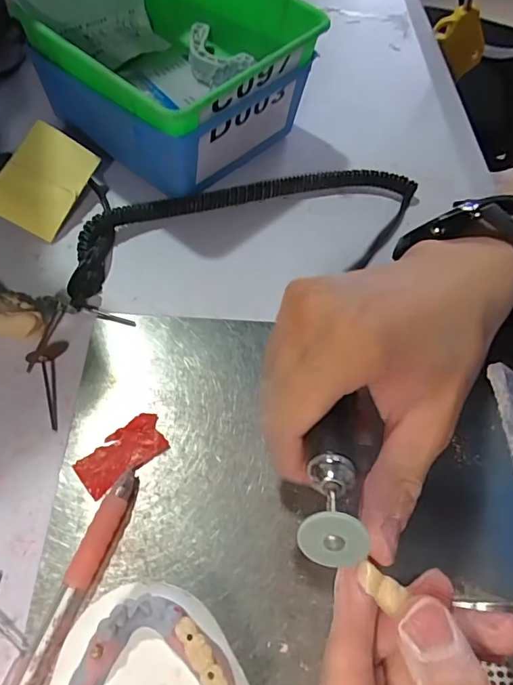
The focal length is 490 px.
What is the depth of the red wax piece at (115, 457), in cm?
25.2
